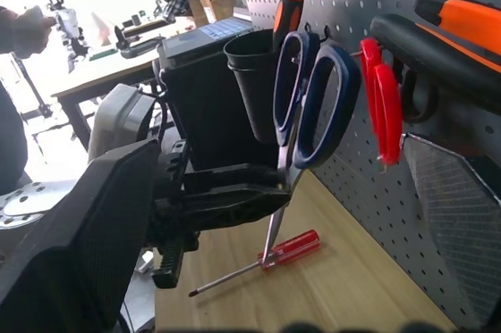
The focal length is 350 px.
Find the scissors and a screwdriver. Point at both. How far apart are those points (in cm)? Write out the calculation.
Scissors: pixel (306, 64), depth ≈ 21.5 cm
Screwdriver: pixel (306, 243), depth ≈ 44.6 cm
Difference in the image plane ≈ 19.7 cm
Depth difference = 44.6 − 21.5 = 23.1 cm
Distance = √(difference in the image plane² + depth difference²) = √(19.7² + 23.1²) = 30.4 cm
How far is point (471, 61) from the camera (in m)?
0.137
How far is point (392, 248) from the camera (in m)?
0.395
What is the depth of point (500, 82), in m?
0.129
